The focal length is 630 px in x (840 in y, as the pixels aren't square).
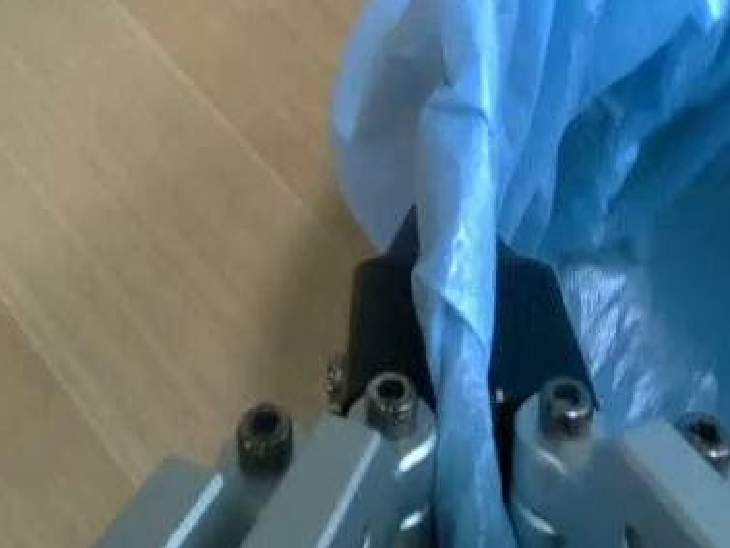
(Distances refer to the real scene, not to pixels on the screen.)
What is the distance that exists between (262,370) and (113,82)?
0.170m

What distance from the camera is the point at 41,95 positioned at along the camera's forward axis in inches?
15.06

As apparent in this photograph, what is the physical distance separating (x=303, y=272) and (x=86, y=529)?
14.1cm

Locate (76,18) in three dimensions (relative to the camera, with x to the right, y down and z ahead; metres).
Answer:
(-0.182, -0.122, 0.399)

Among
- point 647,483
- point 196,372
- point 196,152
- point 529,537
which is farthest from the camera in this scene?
point 196,152

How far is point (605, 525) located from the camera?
0.267ft

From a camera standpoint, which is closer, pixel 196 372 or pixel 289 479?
pixel 289 479

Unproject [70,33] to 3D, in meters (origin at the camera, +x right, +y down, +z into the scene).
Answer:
(-0.184, -0.113, 0.395)

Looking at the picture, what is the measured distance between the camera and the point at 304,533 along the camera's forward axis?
2.84 inches

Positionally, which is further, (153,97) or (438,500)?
(153,97)

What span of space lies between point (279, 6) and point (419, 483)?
34.5cm

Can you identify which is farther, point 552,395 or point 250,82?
point 250,82

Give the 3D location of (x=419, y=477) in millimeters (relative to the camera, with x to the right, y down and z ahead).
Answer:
(8, 22, 93)

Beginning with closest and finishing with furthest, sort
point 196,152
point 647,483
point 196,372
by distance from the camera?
point 647,483 → point 196,372 → point 196,152

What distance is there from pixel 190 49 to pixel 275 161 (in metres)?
0.084

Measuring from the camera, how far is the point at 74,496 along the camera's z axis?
12.29 inches

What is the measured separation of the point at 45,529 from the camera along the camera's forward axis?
0.308 meters

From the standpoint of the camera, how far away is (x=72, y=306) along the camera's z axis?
1.118ft

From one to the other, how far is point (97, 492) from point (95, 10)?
0.227 meters

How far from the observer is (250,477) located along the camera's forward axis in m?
0.091

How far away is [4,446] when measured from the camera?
32.0 cm

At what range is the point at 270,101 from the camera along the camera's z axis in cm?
37.6

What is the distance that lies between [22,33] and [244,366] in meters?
0.223
